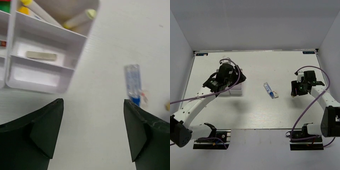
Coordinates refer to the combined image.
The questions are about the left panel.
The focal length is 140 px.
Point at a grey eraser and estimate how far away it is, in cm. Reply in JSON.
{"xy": [41, 55], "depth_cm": 26.9}
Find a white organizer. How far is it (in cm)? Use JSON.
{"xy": [80, 46], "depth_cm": 22.4}
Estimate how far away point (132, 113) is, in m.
0.112
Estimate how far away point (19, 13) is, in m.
0.162
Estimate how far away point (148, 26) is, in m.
0.392
